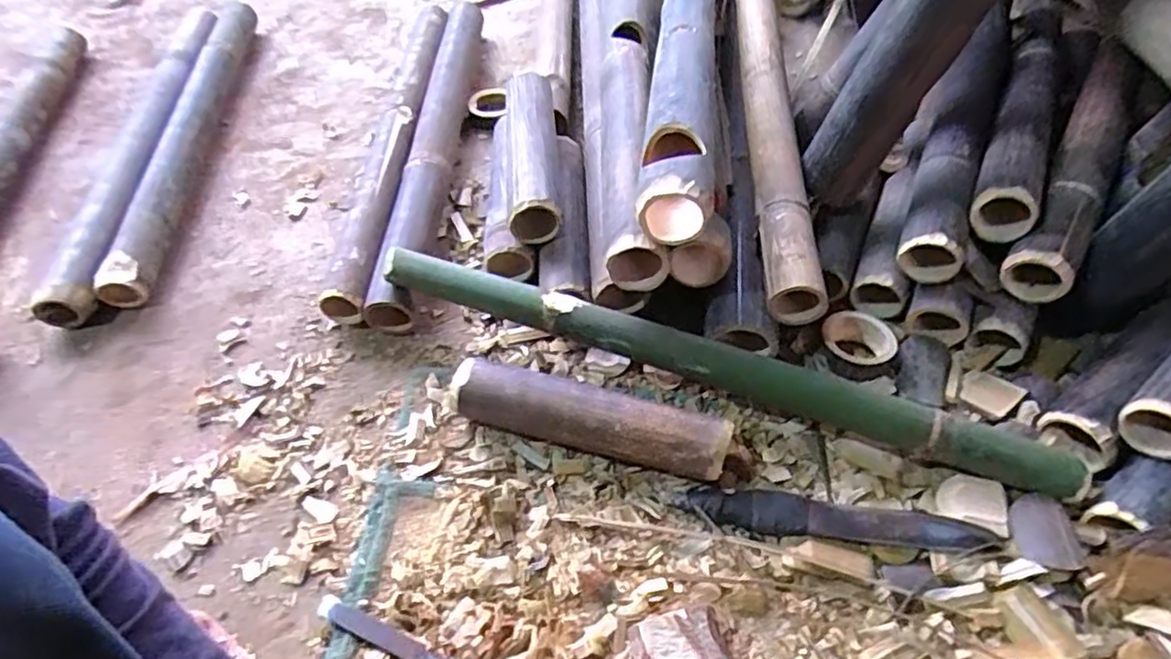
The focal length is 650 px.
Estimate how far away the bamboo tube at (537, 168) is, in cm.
77.8
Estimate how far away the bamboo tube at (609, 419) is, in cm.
62.3
